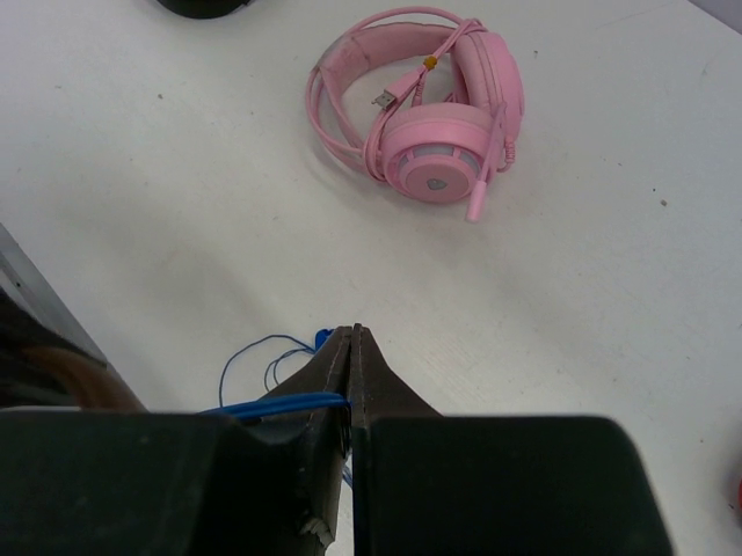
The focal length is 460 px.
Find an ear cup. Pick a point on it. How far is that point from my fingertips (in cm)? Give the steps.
Where the fingertips would meet: at (352, 335), depth ≈ 14.9 cm
Ear cup: at (434, 144), depth ≈ 35.6 cm
Ahead = object depth - fingertip depth = 35.6 - 14.9 = 20.7 cm
Right of the fingertips ≈ 5.5 cm
Down from the fingertips ≈ -12.7 cm
Distance = sqrt(ahead^2 + right^2 + down^2) = sqrt(20.7^2 + 5.5^2 + (-12.7)^2) = 24.9 cm
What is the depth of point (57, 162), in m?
0.473
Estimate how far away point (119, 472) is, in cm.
3.2
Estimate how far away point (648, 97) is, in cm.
46.5
